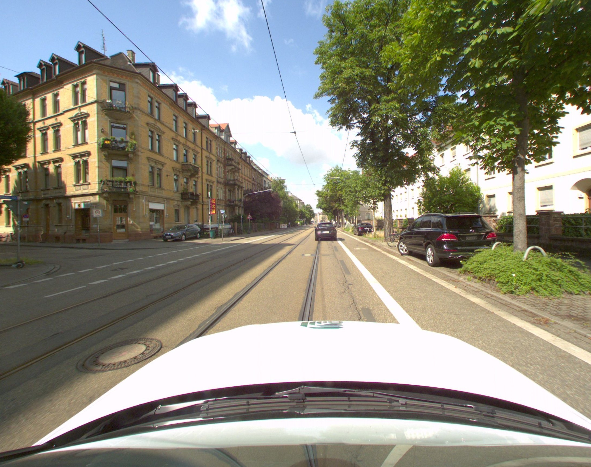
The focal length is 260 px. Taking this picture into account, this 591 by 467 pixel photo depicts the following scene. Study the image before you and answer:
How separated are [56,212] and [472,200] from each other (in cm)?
3983

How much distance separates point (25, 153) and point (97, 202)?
44.1 feet

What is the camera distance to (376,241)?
1747 cm

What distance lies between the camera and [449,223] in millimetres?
7710

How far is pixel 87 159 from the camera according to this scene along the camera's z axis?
2503 centimetres

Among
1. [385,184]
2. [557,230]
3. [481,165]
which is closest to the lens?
[481,165]

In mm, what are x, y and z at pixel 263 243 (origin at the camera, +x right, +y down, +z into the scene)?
(-2232, 720, 19675)

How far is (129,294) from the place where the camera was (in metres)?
6.21

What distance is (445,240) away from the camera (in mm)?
7762

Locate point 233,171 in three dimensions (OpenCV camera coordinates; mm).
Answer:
(-11344, -11587, 49689)

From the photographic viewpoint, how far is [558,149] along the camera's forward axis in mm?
14567

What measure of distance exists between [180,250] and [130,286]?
9731 millimetres

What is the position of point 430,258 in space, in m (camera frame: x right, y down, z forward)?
(4.62, 0.83, 8.59)

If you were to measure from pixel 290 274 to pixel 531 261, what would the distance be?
574cm

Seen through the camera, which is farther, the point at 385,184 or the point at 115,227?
the point at 115,227

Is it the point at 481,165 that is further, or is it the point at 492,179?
the point at 492,179

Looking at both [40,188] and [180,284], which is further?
[40,188]

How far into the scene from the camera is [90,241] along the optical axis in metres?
25.0

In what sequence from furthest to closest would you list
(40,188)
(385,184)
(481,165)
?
1. (40,188)
2. (385,184)
3. (481,165)

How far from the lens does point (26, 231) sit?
2942 cm

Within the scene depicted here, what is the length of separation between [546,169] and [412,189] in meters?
25.9

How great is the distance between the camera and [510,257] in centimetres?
585

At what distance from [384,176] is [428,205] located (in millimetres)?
10194
